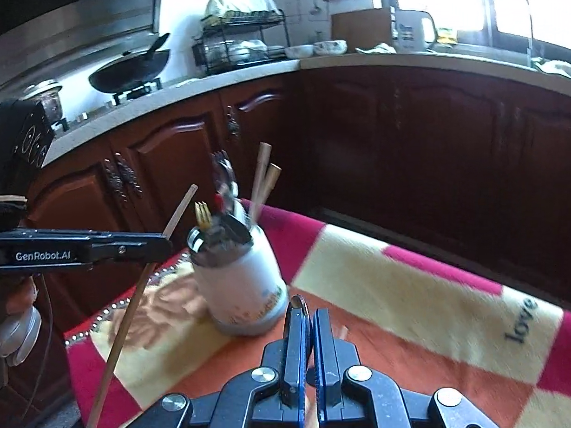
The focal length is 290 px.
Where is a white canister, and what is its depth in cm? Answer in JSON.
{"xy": [244, 293], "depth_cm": 30.8}
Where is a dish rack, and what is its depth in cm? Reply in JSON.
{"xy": [215, 34], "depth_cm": 107.5}
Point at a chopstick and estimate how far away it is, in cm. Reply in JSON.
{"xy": [109, 371], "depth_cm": 17.2}
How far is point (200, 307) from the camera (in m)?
0.393
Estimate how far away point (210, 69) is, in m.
1.210
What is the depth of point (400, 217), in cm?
113.1
